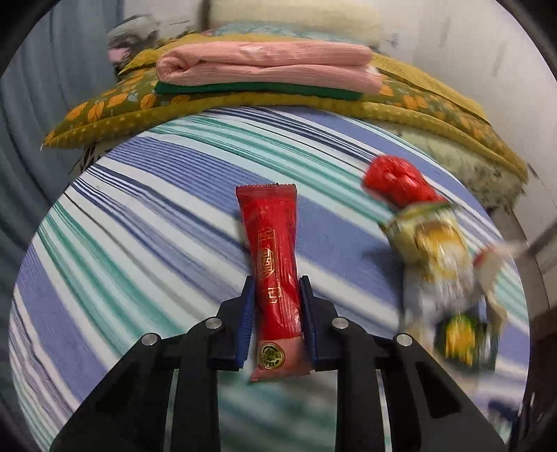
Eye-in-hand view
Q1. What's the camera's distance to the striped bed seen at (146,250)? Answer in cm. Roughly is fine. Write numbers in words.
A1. fourteen centimetres

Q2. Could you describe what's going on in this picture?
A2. A dark gripper with two ridged fingers reaches over a striped sheet, with a long red item between its fingers. Several crumpled wrappers lie off to the right, and folded fabrics are stacked at the back.

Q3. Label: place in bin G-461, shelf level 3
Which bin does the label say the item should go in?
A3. The label says it should go in bin G-461.

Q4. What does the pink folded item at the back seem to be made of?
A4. Soft fabric

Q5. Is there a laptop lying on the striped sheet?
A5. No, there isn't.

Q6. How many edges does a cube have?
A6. A cube has twelve edges.

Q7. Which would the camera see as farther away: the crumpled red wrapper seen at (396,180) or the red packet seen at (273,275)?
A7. the crumpled red wrapper

